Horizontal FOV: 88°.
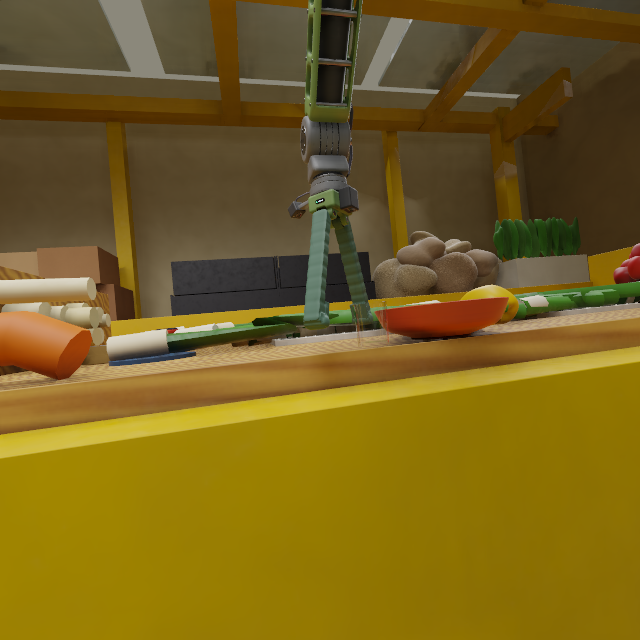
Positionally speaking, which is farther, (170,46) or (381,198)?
(381,198)

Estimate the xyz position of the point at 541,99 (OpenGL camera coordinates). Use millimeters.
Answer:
(2379, 2368, -3544)

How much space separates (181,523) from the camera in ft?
1.261

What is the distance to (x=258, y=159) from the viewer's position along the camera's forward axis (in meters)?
4.097

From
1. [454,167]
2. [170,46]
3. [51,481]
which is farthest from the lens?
[454,167]

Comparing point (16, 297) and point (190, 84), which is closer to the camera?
point (16, 297)

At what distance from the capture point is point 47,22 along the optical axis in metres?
2.585

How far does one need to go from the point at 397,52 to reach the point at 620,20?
1779mm

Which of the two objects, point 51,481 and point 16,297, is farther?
point 16,297

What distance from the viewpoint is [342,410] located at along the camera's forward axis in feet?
1.406

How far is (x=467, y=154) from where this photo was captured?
15.446 feet

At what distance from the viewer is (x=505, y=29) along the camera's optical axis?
270.6 centimetres

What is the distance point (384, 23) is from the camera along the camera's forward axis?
2.879m

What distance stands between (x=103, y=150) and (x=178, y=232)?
3.952ft

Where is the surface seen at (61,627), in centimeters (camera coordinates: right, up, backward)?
(-27.9, -33.2, -35.6)

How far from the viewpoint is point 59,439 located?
0.399m

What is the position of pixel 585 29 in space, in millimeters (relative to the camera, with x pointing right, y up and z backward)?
(2180, 2386, -2710)

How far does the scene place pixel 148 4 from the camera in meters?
2.523

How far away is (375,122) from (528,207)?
272.9 centimetres

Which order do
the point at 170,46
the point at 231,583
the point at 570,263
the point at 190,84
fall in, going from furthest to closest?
the point at 190,84 → the point at 570,263 → the point at 170,46 → the point at 231,583

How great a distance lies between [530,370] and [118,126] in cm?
427.8

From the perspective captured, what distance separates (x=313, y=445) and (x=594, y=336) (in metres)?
0.624

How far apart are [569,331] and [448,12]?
9.655 ft
